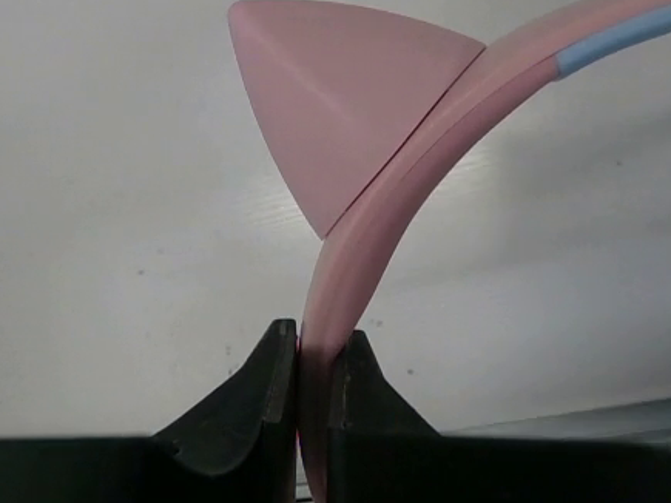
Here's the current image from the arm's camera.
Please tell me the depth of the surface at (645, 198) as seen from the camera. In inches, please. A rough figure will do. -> 14 inches, roughly.
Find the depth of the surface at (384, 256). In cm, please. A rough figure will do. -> The depth is 12 centimetres.
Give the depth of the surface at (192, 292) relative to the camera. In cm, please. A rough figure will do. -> Roughly 46 centimetres.
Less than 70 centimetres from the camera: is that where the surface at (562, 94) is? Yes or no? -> yes
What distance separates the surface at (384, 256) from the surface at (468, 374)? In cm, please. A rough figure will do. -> Looks like 30 centimetres.
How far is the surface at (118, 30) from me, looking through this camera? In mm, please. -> I'd say 452 millimetres.
